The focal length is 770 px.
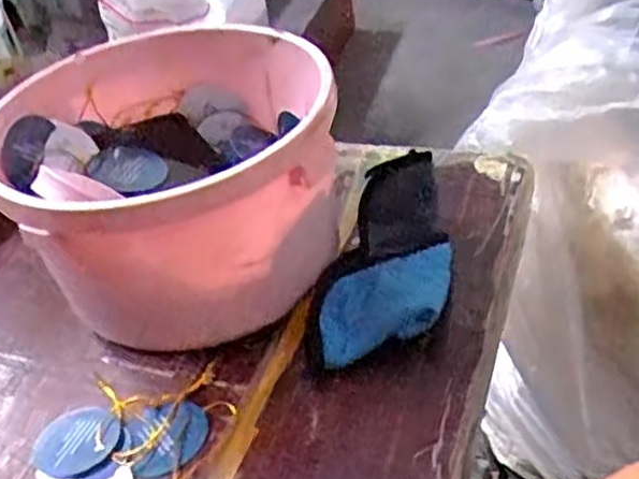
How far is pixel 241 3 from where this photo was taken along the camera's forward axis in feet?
5.830

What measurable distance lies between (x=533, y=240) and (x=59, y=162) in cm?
39.8

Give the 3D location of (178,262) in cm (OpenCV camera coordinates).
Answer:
(-8.0, 1.3, 44.6)

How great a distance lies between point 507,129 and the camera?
64.6cm

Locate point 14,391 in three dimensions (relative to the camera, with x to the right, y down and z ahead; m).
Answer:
(-0.193, 0.097, 0.505)

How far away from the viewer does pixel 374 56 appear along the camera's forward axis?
2178 mm

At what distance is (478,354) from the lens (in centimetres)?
46.9

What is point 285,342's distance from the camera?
50.3 centimetres

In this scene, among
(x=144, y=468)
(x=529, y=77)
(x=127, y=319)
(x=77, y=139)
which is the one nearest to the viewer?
(x=144, y=468)

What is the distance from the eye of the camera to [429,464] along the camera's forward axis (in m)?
0.412

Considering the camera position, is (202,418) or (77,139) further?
(77,139)

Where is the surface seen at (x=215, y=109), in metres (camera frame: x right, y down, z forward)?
(-0.080, -0.101, 0.609)

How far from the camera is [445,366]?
45.9 centimetres

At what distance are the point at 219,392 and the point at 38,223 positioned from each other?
0.476 feet

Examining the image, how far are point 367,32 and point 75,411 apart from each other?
6.179 feet

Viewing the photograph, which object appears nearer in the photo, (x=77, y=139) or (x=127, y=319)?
(x=127, y=319)

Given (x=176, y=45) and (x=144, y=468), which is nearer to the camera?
(x=144, y=468)

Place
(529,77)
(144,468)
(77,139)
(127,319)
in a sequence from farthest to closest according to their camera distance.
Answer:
(529,77), (77,139), (127,319), (144,468)

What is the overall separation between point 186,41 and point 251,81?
5.5 centimetres

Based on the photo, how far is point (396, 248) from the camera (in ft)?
1.721

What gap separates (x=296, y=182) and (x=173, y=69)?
0.672 ft

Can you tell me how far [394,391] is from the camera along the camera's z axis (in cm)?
45.5

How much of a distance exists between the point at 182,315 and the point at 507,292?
0.218 meters
